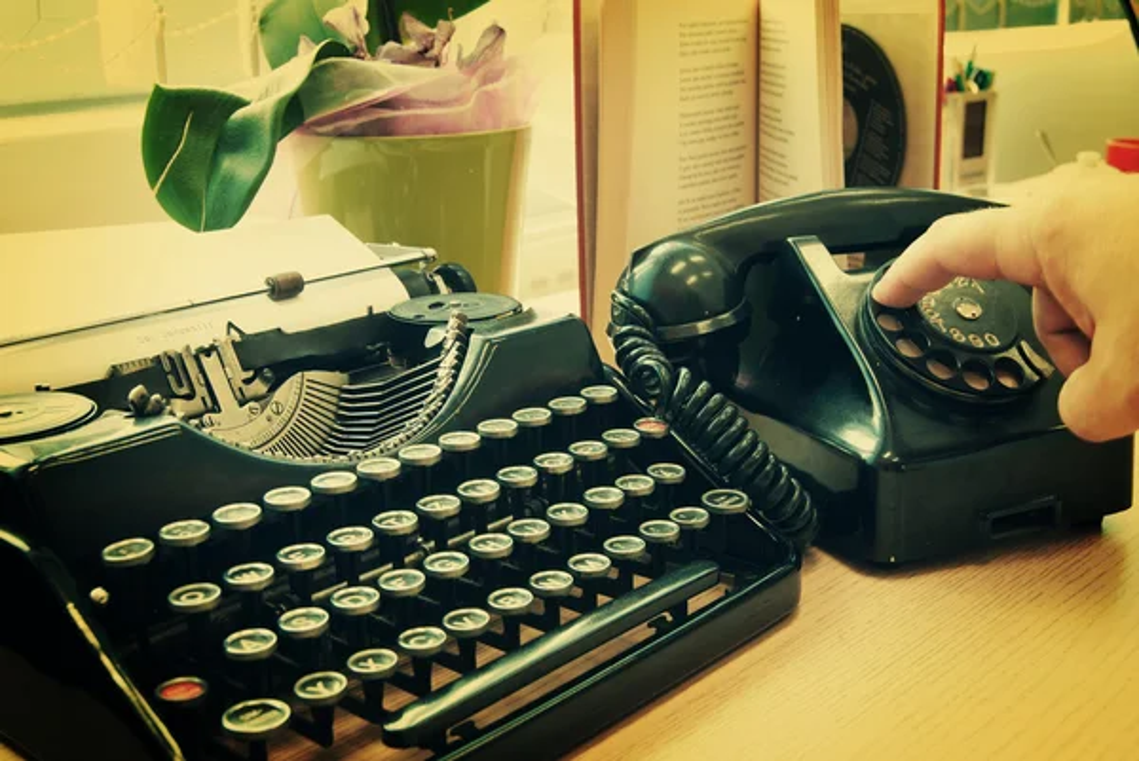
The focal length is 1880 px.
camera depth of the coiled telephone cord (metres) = 0.896
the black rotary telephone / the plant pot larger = black rotary telephone
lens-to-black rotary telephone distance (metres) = 0.914
